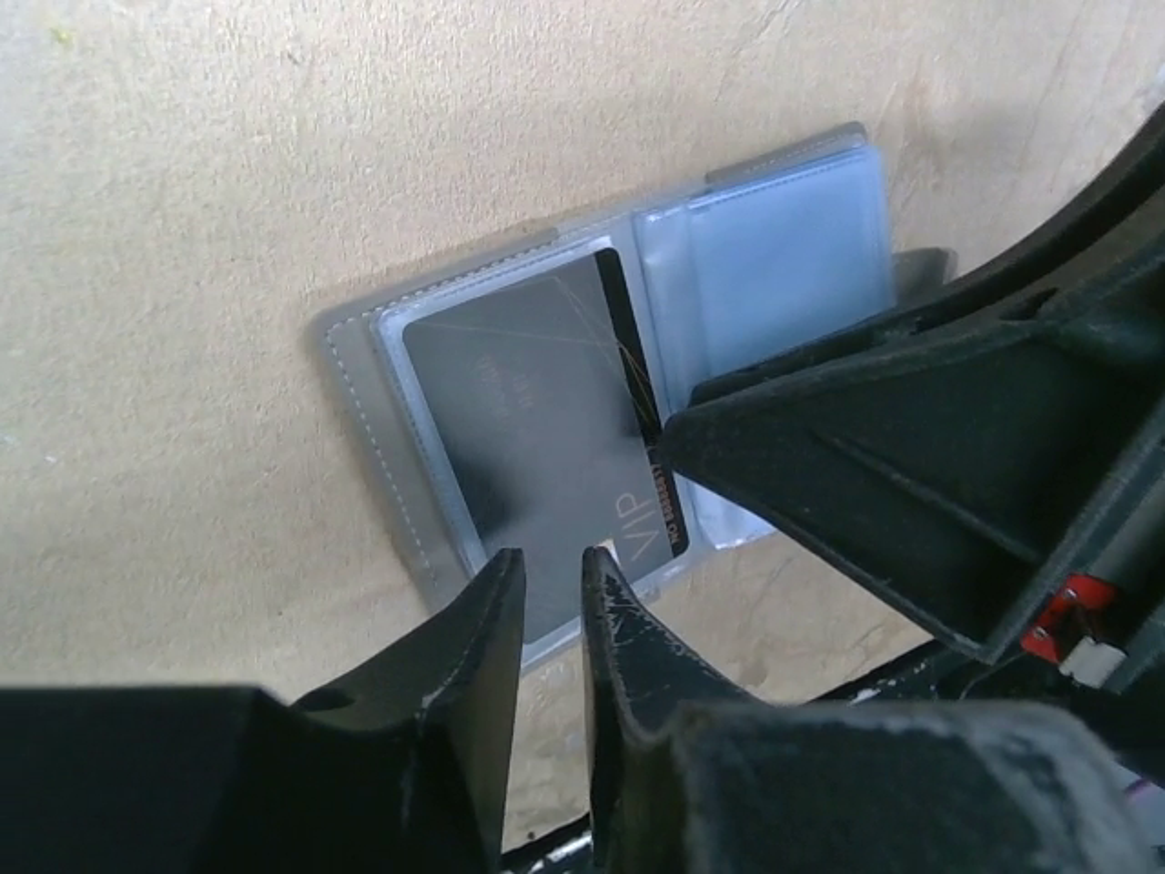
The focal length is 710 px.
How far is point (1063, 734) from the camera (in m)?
0.032
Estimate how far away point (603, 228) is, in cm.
16.5
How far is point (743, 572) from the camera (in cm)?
22.3
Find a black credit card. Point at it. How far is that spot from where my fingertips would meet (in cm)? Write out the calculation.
Where the fingertips would meet: at (552, 562), depth: about 14.8 cm
Black credit card: at (532, 368), depth: about 16.2 cm
Ahead = object depth - fingertip depth = 16.2 - 14.8 = 1.4 cm
Right of the fingertips: about -0.5 cm
Down from the fingertips: about -4.2 cm
Distance = sqrt(ahead^2 + right^2 + down^2) = sqrt(1.4^2 + (-0.5)^2 + (-4.2)^2) = 4.5 cm
